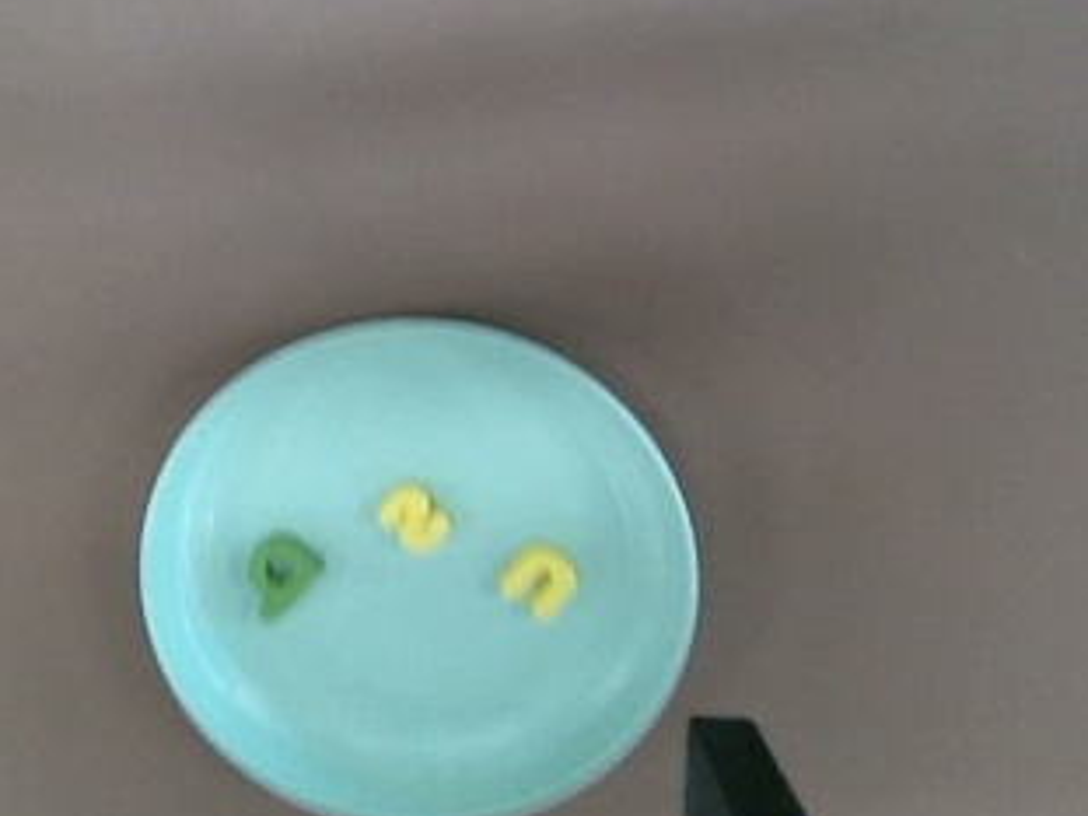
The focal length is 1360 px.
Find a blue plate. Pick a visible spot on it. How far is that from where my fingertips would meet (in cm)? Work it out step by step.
Where the fingertips would meet: at (301, 751), depth ≈ 16.4 cm
Blue plate: at (369, 674), depth ≈ 51.1 cm
Ahead = object depth - fingertip depth = 51.1 - 16.4 = 34.7 cm
Right of the fingertips ≈ 0.3 cm
Down from the fingertips ≈ 9.7 cm
Straight-line distance = √(ahead² + right² + down²) = √(34.7² + 0.3² + 9.7²) = 36.0 cm
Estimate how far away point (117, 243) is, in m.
0.481
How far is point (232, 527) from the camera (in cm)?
49.7
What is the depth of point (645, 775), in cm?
51.9
